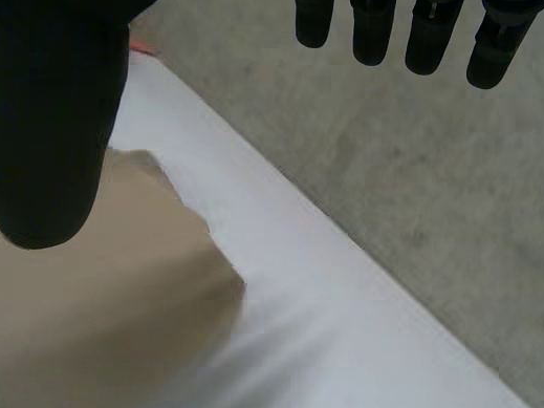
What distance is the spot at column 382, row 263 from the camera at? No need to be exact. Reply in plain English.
Its depth is about 25 inches.
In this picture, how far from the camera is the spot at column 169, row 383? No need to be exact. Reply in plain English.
The spot at column 169, row 383 sits about 10 inches away.
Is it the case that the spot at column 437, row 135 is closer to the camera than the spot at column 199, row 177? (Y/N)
N.
